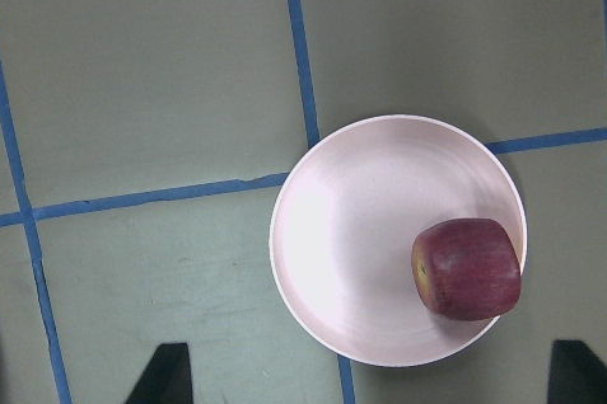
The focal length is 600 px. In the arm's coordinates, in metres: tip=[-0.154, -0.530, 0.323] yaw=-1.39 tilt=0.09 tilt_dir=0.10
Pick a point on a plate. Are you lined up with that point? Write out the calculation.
Plate: at (341, 240)
Spot straight below the gripper: (347, 216)
Error right in the image ≈ -0.005 m
Error up in the image ≈ -0.019 m
Image right, in the arm's axes = (cos(yaw), sin(yaw)) = (cos(-1.39), sin(-1.39)) = (0.180, -0.984)
Image up, in the arm's axes = (-sin(yaw), cos(yaw)) = (0.984, 0.180)
Move = error right × image right + error up × image up = -0.005 × (0.180, -0.984) + (-0.019) × (0.984, 0.180) = (-0.020, 0.002) m
Target = tip + move = (-0.154, -0.530) + (-0.020, 0.002) = (-0.174, -0.528) m
Length of the move = √((-0.020)² + 0.002²) = 0.02010 m
Lined up (within 0.02 m)? 0.02010 ≥ 0.02, so no
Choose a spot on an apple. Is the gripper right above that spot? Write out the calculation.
Apple: at (466, 269)
Spot straight below the gripper: (347, 216)
Error right in the image ≈ 0.080 m
Error up in the image ≈ -0.030 m
Image right, in the arm's axes = (cos(yaw), sin(yaw)) = (cos(-1.39), sin(-1.39)) = (0.180, -0.984)
Image up, in the arm's axes = (-sin(yaw), cos(yaw)) = (0.984, 0.180)
Move = error right × image right + error up × image up = 0.080 × (0.180, -0.984) + (-0.030) × (0.984, 0.180) = (-0.015, -0.084) m
Target = tip + move = (-0.154, -0.530) + (-0.015, -0.084) = (-0.169, -0.614) m
Length of the move = √((-0.015)² + (-0.084)²) = 0.085 m
Lined up (within 0.02 m)? 0.085 ≥ 0.02, so no
